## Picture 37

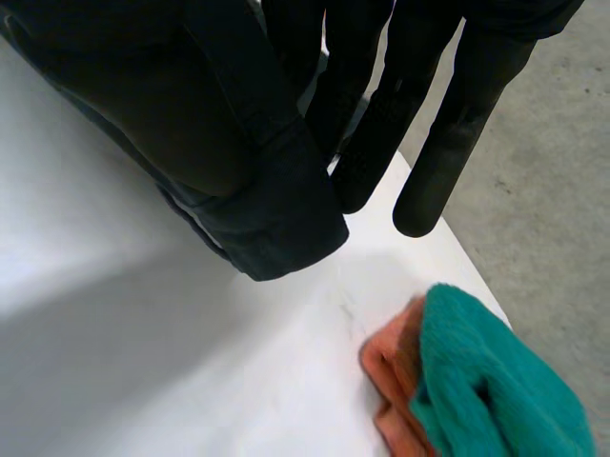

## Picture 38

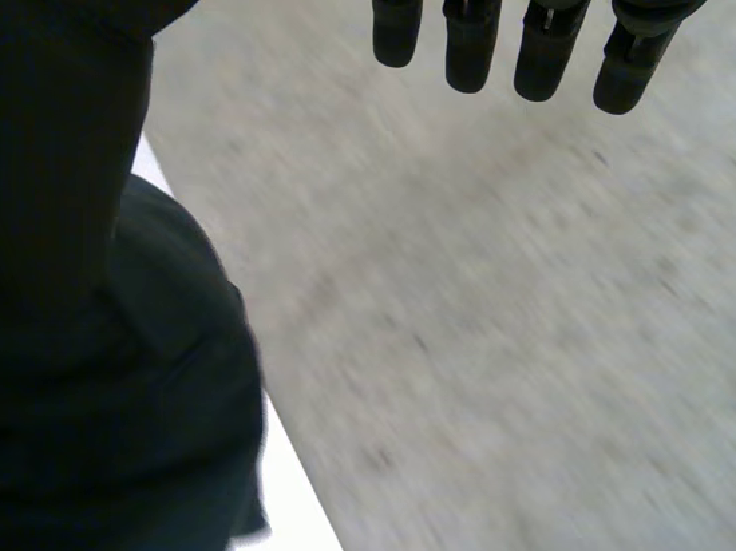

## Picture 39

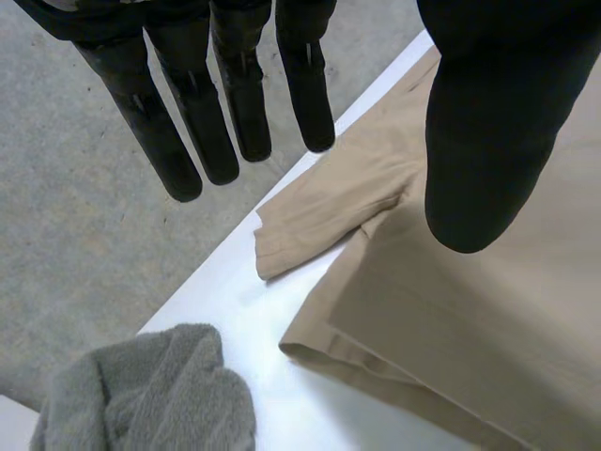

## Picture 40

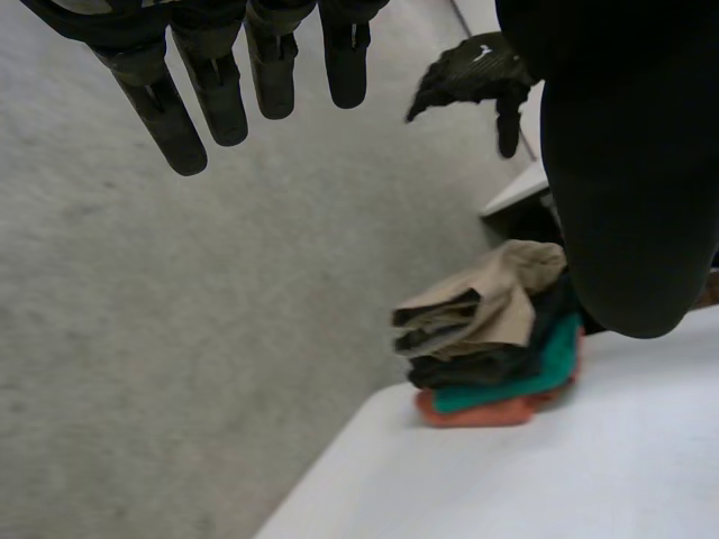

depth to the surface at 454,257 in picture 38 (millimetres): 551
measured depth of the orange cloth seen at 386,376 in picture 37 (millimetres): 299
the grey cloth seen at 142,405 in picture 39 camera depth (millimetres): 333
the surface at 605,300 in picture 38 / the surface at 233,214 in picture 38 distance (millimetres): 428
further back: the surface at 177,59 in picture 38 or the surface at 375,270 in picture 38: surface at 177,59 in picture 38
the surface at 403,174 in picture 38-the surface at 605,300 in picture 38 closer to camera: surface at 605,300 in picture 38
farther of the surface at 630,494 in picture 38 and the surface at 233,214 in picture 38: surface at 233,214 in picture 38
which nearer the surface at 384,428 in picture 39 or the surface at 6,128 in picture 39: surface at 384,428 in picture 39
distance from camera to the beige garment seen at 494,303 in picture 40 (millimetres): 552
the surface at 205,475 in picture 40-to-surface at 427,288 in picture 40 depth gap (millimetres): 623
